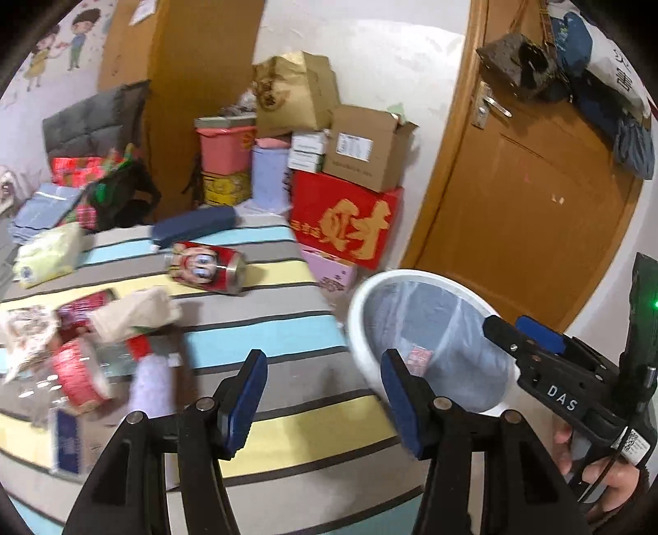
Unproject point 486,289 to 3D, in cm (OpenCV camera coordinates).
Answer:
(66.8, 0.6, 90.2)

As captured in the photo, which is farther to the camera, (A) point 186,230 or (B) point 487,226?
(B) point 487,226

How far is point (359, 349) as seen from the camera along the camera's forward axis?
23.8 cm

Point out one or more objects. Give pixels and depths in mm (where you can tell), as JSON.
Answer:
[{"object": "crumpled beige wrapper", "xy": [135, 313], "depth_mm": 165}, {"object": "striped bed", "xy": [288, 354], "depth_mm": 226}, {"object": "red drink can", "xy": [205, 267], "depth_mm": 241}, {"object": "red label", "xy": [77, 370]}, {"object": "pale yellow tissue pack", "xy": [49, 255]}]

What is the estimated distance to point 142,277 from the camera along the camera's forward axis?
0.27 metres

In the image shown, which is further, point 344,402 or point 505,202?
point 505,202

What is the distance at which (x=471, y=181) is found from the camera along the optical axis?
28.42 inches

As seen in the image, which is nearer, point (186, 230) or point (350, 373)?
point (350, 373)

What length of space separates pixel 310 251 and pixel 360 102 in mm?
637

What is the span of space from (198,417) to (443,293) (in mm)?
372

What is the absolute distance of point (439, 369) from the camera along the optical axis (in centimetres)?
38.6

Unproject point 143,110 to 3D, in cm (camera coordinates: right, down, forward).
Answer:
(-59.5, -57.7, 50.2)

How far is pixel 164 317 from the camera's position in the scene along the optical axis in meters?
0.19

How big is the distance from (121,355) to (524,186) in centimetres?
106.1

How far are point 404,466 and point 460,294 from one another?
10.74 inches

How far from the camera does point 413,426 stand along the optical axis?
0.229ft

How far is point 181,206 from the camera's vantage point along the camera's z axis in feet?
3.13

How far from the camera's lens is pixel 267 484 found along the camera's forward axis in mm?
134
